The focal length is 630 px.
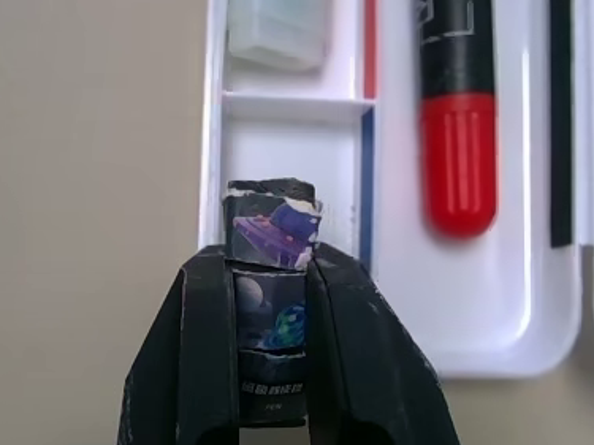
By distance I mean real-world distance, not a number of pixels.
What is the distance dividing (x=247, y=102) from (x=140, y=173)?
0.031 meters

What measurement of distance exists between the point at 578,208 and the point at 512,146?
0.069ft

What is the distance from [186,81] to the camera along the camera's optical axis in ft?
0.502

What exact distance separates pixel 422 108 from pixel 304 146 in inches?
1.16

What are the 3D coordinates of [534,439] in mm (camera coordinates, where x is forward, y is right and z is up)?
(157, 57, -52)

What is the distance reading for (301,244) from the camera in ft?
0.351

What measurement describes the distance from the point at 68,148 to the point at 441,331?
0.100 metres

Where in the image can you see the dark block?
[271,287]

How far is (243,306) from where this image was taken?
0.106 meters

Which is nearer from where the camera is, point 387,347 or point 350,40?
point 387,347

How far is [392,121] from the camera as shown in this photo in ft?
0.519

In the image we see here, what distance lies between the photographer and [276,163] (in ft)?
0.498

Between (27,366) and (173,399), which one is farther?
(27,366)

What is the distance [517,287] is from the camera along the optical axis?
158 millimetres

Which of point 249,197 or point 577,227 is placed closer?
point 249,197

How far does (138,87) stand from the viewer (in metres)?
0.151

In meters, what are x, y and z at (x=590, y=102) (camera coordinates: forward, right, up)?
(0.155, 0.068, 0.028)

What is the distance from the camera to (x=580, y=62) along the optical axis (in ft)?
0.517
